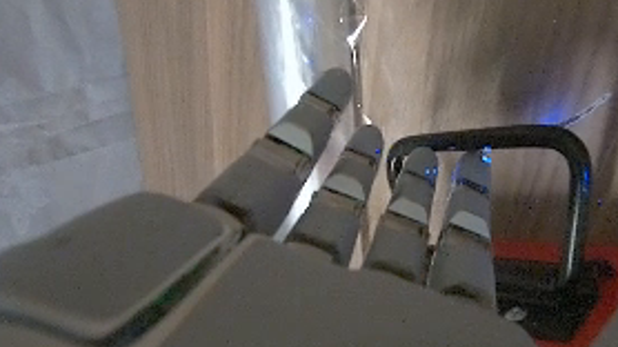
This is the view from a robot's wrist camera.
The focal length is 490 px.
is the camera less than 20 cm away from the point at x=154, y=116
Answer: nope
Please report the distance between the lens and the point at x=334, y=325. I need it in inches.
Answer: 2.7 in
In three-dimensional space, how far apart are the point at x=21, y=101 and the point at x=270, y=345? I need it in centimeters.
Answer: 52.9 cm
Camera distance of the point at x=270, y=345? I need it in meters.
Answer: 0.066 m
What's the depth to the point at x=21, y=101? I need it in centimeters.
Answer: 52.5 cm
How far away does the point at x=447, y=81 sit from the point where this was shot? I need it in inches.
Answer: 9.0 in
